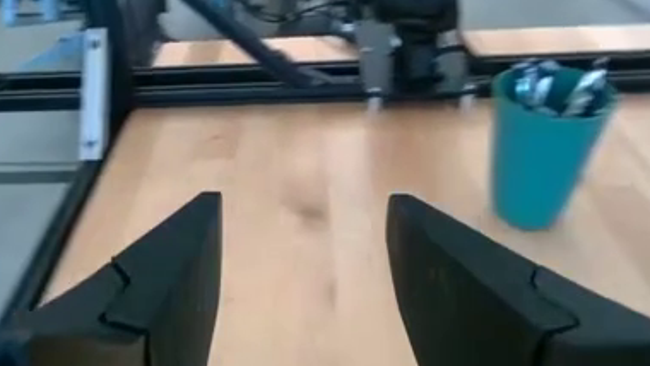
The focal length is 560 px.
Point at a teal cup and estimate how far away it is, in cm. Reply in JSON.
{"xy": [548, 166], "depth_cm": 42.9}
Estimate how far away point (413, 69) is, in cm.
64.7
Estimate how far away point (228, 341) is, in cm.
40.5
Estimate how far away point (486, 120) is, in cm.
61.9
